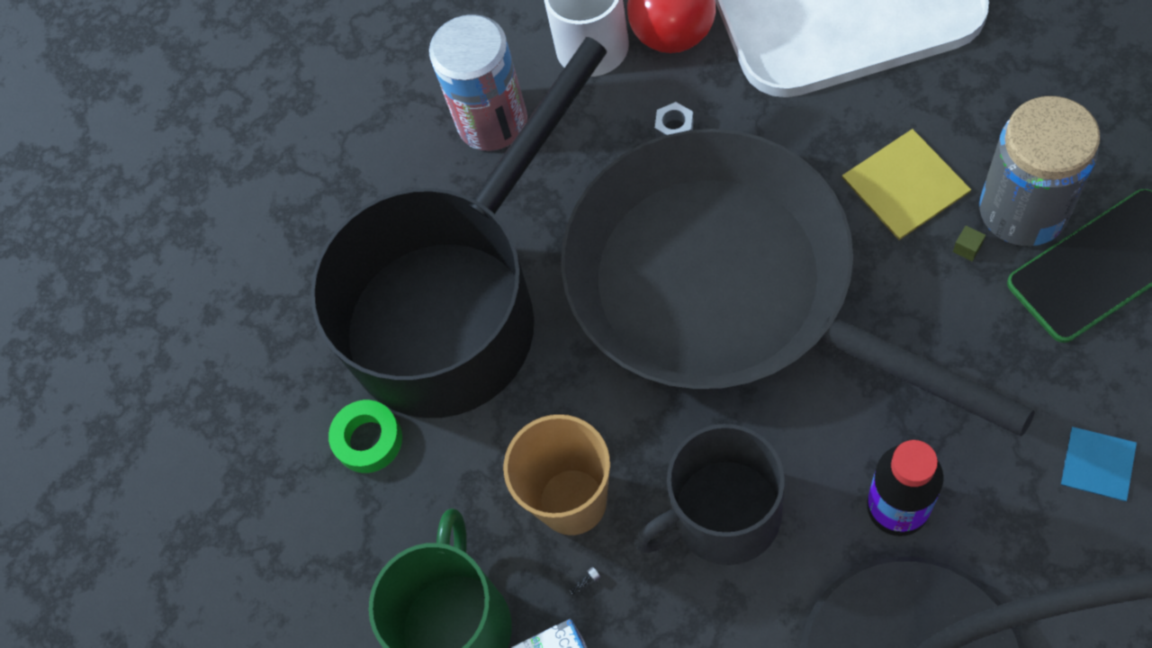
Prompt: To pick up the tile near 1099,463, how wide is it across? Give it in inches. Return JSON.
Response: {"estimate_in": 1.9}

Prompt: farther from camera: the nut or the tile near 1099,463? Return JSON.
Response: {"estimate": "nut"}

